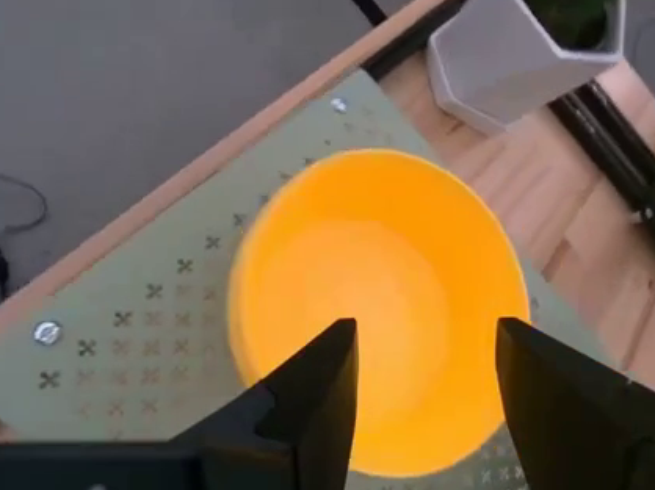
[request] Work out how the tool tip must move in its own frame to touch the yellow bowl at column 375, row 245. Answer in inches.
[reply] 0.6 in left, 0.8 in down, 5.1 in forward
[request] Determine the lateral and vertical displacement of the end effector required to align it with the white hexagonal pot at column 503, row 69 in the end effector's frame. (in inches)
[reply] 3.5 in right, 2.3 in up
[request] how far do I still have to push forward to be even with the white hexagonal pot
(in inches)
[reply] approx. 14.4 in
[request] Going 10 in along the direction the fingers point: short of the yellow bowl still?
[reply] nope
